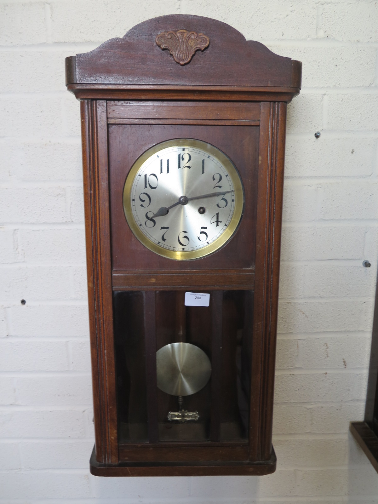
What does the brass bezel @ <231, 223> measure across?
19.7 cm

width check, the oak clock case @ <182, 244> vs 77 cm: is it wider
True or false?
False

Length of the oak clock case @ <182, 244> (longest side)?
74.3 cm

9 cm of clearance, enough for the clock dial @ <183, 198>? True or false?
False

